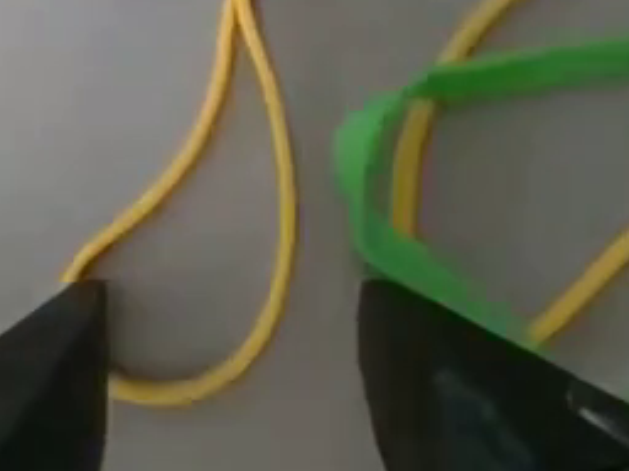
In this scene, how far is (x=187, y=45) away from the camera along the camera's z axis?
0.360 feet

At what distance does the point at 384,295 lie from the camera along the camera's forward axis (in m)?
0.104

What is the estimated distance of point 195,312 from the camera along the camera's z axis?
0.115 meters

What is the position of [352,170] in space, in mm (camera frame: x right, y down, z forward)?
(5, -9, 113)

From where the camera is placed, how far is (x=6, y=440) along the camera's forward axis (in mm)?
62

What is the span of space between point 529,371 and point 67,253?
0.205 feet

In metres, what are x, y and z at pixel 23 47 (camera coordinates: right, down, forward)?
(-0.041, -0.026, 0.105)

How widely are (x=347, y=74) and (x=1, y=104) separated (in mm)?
49

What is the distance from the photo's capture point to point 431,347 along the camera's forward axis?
88mm

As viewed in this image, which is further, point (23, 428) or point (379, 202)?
point (379, 202)

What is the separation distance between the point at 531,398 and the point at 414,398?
18 millimetres

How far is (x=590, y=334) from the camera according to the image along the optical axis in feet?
0.412

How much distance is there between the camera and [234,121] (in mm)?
112

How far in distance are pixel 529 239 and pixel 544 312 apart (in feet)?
0.036

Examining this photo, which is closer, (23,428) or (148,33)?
(23,428)

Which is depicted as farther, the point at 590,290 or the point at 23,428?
the point at 590,290

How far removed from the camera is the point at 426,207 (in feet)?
0.388

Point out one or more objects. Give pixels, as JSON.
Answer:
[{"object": "yellow band", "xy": [242, 187]}, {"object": "green band", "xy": [598, 212]}]
